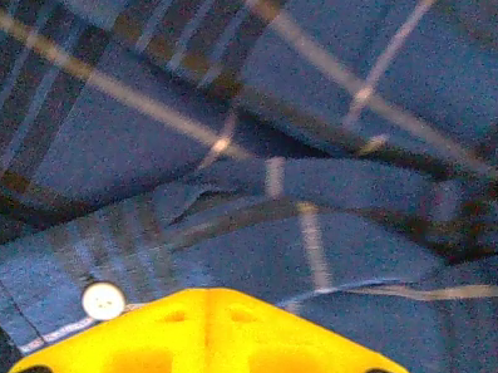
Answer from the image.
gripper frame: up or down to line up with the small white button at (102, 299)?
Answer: down
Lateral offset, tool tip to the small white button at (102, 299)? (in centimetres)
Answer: 3.2 centimetres left
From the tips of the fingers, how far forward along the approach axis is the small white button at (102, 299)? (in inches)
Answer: about 1.6 inches
